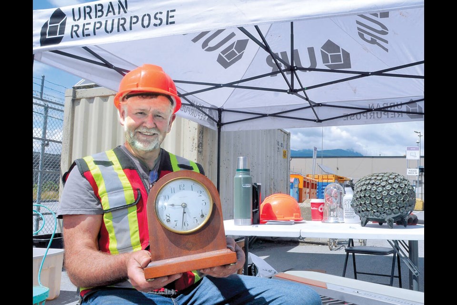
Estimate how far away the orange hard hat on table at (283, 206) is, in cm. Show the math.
Endpoints: (259, 209), (300, 209)
Physical size ~ 31.0 cm
Size in pixels = 300 - 259 = 41 px
Focal length ~ 350 px
Depth = focal length * physical size / size in pixels = 350 * 31.0 / 41 = 264.6 cm
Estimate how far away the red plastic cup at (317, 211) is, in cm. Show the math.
Endpoints: (317, 198), (317, 221)
Physical size ~ 18.2 cm
Size in pixels = 221 - 198 = 23 px
Depth = focal length * physical size / size in pixels = 350 * 18.2 / 23 = 277.0 cm
